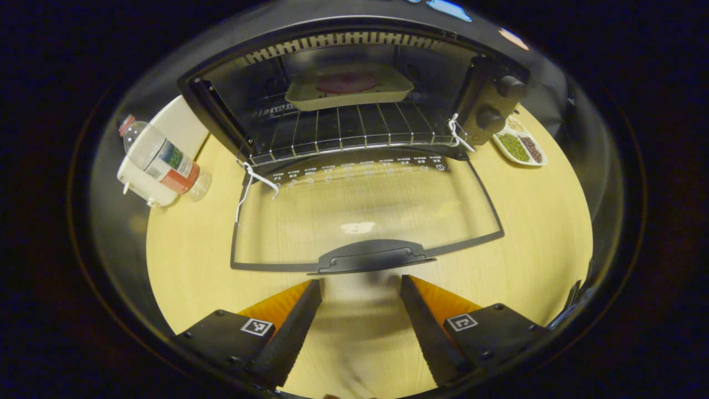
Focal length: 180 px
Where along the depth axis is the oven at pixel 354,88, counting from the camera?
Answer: 18.6 centimetres
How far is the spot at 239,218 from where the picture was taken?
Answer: 19.4 centimetres
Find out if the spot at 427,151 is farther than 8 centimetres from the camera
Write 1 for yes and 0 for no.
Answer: 1
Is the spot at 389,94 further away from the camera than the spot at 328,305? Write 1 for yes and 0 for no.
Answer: 1
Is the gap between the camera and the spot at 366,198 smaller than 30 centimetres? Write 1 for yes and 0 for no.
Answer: 1
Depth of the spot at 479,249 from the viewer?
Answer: 16.1 centimetres
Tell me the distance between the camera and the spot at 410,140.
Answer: 17.6 centimetres
